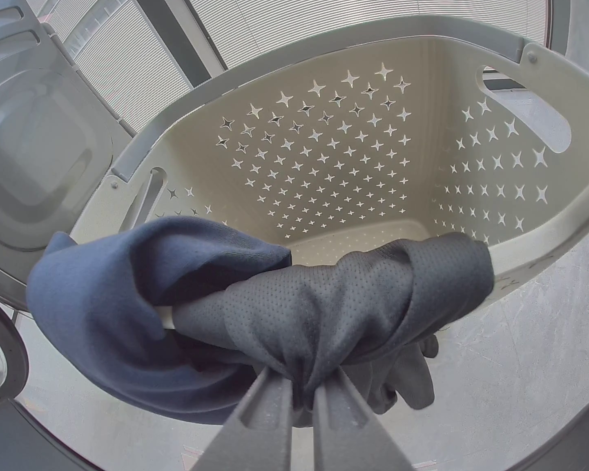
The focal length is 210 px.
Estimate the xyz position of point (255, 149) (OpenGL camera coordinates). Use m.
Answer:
(-0.055, 0.119, -0.280)

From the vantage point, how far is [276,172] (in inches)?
12.34

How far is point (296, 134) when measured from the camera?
10.35 inches

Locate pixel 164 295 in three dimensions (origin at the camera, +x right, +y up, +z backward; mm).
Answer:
(-52, -24, -76)

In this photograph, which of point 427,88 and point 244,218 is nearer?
point 427,88

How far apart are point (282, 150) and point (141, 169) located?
0.18 meters

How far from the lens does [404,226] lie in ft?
1.29

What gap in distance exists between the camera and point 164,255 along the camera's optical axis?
0.232ft

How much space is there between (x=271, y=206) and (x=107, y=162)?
1.073ft

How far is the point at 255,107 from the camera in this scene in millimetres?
232

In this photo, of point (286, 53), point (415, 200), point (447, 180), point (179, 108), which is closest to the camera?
point (286, 53)

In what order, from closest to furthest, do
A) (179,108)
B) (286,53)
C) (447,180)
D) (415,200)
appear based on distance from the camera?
(286,53), (179,108), (447,180), (415,200)

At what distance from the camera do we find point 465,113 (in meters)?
0.17

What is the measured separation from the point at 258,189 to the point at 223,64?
1.901 ft

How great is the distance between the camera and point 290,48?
0.18m

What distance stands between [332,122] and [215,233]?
229 millimetres

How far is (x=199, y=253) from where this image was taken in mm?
76

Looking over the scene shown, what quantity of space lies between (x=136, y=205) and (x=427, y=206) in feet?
1.39

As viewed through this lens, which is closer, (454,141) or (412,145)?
(454,141)

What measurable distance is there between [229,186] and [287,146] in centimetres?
10.9

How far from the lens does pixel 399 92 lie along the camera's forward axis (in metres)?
0.21

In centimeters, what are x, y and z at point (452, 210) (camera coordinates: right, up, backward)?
(22.9, 3.7, -26.3)

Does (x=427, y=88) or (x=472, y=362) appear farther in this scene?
(x=472, y=362)
